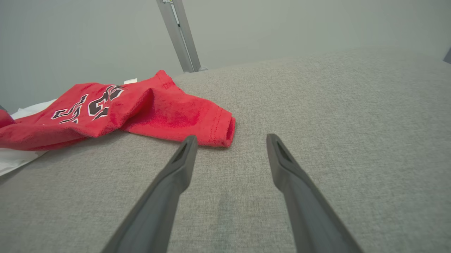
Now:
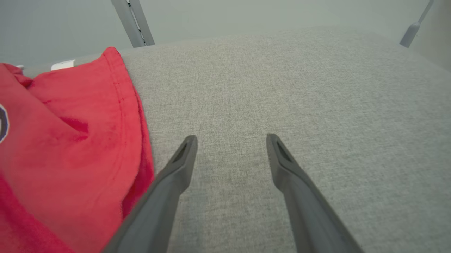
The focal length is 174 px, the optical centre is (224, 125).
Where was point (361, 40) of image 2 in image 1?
[407, 62]
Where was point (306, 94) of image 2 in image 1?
[360, 115]
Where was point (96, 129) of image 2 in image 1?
hidden
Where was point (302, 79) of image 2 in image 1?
[355, 101]
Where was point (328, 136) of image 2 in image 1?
[385, 152]
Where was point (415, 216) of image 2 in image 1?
out of view
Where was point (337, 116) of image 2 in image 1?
[391, 135]
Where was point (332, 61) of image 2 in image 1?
[380, 84]
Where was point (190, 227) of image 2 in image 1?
[281, 217]
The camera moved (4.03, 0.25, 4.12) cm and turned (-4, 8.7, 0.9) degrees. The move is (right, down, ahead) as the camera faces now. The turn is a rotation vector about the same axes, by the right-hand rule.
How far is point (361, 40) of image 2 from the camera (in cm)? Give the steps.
In image 1: (407, 62)
Lens distortion: too large to triangulate
Depth ≈ 24.2 cm
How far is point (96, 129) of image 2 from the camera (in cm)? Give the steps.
In image 1: hidden, so can't triangulate
Depth ≈ 13.9 cm
